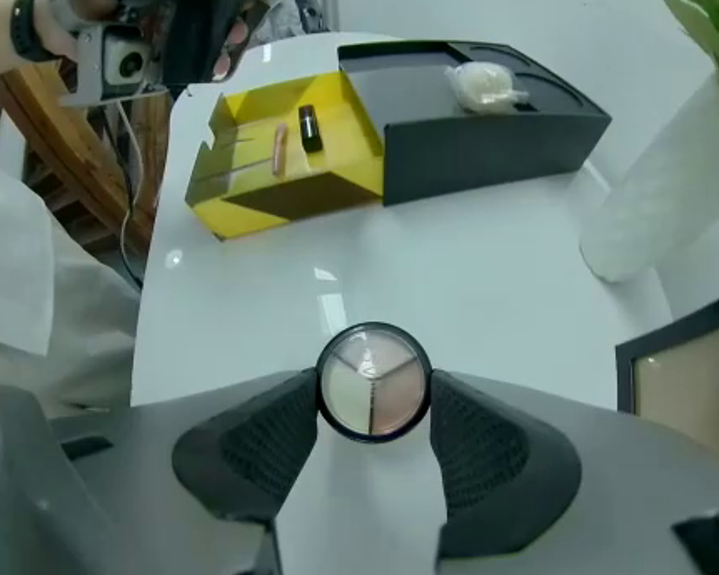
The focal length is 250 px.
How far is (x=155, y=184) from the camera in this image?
1.080 metres

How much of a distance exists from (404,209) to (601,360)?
0.689 feet

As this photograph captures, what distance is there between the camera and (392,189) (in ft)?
0.644

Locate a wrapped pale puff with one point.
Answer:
(482, 85)

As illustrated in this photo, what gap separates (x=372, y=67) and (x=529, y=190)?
222 millimetres

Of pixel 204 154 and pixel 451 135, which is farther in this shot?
pixel 204 154

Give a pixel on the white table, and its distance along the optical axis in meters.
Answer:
(346, 270), 0.193 meters

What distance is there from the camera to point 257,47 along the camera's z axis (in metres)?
0.456

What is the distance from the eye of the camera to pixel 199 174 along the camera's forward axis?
17.9cm

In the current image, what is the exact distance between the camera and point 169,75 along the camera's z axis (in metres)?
0.110

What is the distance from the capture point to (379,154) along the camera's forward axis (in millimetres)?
234

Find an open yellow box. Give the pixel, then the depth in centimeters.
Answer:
[286,147], 25.0 centimeters

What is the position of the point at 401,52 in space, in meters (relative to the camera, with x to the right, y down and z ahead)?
(0.049, -0.292, 0.231)

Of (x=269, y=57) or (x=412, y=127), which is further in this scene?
(x=269, y=57)

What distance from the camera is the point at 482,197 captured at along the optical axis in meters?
0.214

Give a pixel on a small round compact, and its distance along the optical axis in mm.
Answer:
[372,384], 117 mm

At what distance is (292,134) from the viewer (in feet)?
0.853

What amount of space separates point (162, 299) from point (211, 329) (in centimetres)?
6.2

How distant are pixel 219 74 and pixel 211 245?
0.466 feet

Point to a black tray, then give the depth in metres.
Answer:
(486, 130), 0.156 metres

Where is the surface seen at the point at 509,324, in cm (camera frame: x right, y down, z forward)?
(11.0, 2.9, 16.8)

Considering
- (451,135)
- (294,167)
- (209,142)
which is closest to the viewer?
(451,135)
